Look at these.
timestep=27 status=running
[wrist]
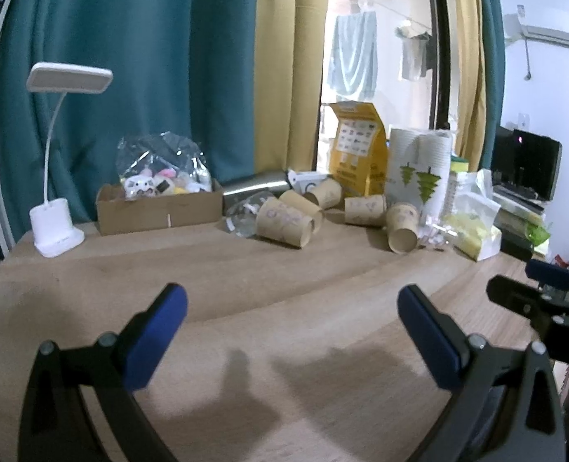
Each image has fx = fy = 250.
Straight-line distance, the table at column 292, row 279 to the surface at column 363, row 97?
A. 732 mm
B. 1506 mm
B

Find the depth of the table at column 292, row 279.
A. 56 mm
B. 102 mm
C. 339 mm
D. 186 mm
C

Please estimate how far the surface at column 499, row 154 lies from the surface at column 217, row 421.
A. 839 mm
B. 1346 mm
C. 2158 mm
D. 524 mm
C

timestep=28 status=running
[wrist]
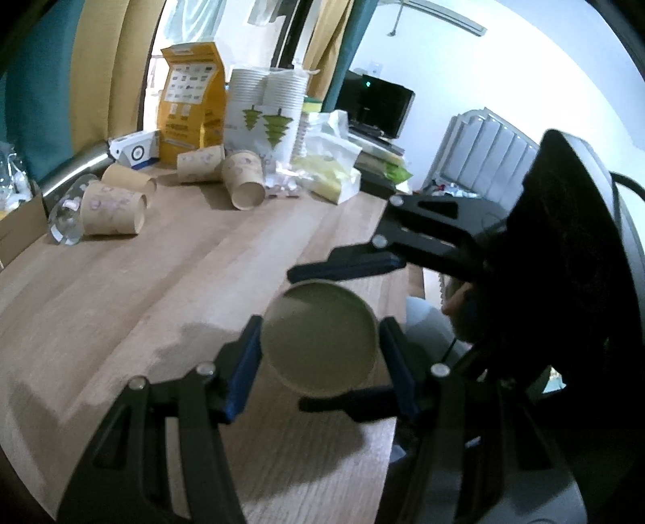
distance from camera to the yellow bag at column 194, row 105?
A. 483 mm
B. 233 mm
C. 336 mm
C

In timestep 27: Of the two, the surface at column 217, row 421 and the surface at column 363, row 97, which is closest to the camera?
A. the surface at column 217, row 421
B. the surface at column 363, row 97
A

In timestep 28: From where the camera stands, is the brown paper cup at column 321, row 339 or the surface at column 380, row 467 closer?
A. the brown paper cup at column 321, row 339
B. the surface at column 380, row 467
A

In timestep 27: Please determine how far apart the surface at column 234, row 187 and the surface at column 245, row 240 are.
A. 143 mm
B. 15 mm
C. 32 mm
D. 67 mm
A

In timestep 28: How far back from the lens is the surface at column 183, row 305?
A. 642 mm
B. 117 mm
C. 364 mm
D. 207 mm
D

